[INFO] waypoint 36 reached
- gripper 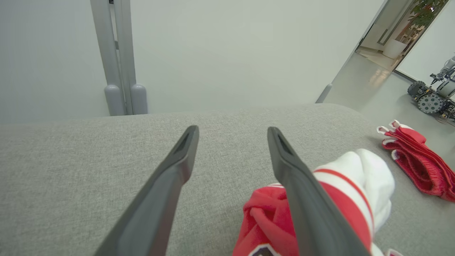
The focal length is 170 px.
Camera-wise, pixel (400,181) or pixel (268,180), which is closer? pixel (268,180)
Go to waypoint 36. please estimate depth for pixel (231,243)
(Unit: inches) 5.7
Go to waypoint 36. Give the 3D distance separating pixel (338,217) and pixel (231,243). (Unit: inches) 4.7
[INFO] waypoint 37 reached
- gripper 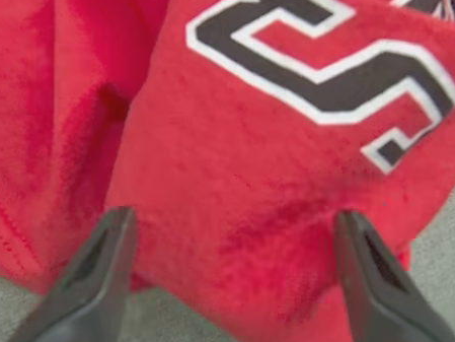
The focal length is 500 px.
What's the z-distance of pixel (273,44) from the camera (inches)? 4.0
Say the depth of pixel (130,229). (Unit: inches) 3.8
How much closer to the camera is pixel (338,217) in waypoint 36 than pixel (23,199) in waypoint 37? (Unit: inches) 3.5
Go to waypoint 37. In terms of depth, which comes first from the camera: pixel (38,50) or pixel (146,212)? pixel (146,212)
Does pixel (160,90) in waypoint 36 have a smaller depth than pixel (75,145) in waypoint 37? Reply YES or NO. NO.
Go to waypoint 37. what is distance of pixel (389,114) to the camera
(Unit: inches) 3.7
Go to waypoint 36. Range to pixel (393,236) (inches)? 7.4
